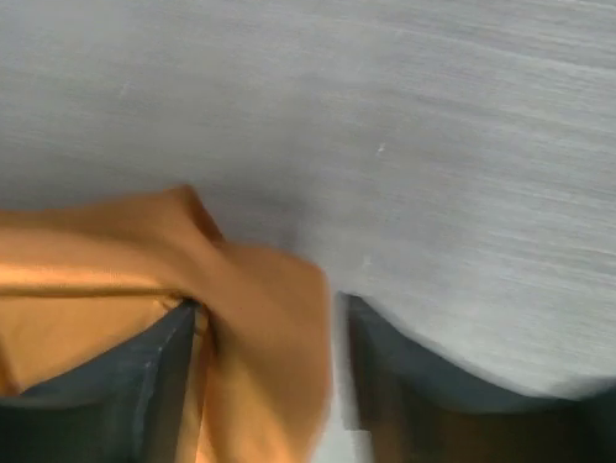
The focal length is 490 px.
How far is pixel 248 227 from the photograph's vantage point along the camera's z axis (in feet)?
0.923

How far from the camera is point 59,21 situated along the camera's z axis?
0.285 metres

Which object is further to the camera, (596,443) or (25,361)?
(25,361)

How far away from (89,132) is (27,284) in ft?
0.320

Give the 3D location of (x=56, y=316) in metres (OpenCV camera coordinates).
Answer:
(-0.140, 0.047, 0.260)

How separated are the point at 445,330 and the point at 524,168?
0.328ft

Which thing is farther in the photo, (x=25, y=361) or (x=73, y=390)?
(x=25, y=361)

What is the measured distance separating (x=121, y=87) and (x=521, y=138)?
0.231 m

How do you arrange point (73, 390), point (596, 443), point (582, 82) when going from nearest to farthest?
point (596, 443) < point (73, 390) < point (582, 82)

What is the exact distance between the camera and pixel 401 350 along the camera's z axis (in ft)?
0.321

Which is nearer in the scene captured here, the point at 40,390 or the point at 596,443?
the point at 596,443

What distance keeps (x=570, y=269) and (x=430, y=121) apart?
4.46 inches

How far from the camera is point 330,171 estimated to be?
0.278 metres

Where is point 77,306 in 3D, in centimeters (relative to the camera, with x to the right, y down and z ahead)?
(-12.7, 4.1, 25.7)

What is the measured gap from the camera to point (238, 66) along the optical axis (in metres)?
0.280

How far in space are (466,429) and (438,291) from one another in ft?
0.751

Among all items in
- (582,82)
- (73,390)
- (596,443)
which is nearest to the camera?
(596,443)

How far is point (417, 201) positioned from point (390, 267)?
4.0 cm

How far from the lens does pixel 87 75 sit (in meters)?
0.285

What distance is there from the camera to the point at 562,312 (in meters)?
0.274

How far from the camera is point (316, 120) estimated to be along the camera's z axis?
0.278m

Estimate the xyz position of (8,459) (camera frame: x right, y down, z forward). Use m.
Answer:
(-0.032, 0.024, 0.048)

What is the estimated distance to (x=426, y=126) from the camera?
275 millimetres
